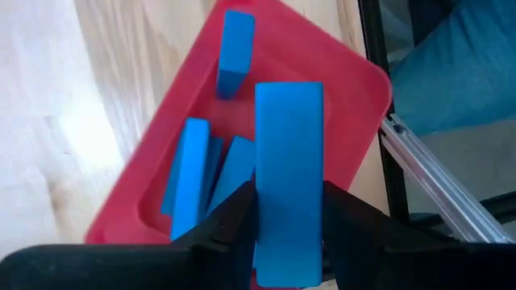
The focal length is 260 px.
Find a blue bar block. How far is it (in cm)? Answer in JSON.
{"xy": [196, 131], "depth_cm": 15.4}
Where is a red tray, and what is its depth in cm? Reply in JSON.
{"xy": [298, 55], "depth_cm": 19.8}
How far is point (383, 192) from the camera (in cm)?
25.1
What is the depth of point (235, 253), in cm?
6.2
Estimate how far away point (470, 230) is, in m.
0.175
